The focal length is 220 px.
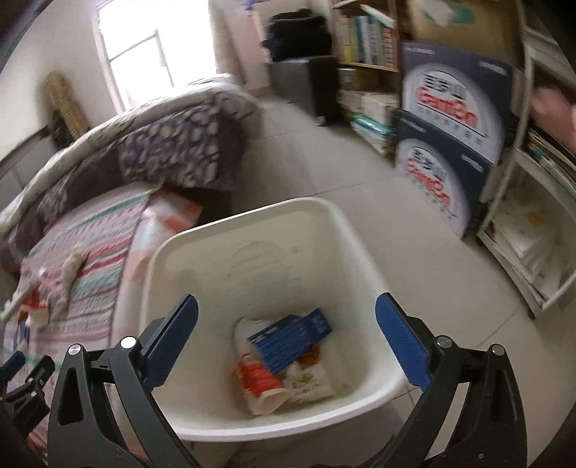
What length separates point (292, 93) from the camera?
130.5 cm

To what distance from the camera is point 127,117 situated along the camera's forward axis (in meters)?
0.462

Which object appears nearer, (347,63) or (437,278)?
(437,278)

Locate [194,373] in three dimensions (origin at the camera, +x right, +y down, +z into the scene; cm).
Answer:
(-11.2, 16.5, 21.2)

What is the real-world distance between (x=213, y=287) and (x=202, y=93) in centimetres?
49.6

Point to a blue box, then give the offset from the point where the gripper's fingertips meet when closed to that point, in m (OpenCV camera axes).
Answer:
[291, 336], offset (0.004, 0.131, 0.215)

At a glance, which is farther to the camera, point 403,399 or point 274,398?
point 403,399

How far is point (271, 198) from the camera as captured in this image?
71.7 centimetres

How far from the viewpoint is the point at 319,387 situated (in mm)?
288

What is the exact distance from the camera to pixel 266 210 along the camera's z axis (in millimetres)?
254

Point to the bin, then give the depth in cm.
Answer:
(252, 252), 28.7 cm

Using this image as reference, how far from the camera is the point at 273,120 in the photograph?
131.6 centimetres

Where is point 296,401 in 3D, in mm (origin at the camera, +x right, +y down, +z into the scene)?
(13, 262, 279)

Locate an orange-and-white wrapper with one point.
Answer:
(259, 381)

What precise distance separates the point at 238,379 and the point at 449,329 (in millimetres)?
419

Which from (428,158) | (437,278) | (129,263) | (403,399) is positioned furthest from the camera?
(428,158)

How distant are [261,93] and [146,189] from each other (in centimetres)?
223.1

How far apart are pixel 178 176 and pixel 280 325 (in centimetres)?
39.1

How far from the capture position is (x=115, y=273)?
0.220m

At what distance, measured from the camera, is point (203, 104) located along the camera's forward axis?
47.0cm

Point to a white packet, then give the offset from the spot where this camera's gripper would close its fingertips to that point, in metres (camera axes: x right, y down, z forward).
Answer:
(310,385), offset (0.034, 0.203, 0.166)
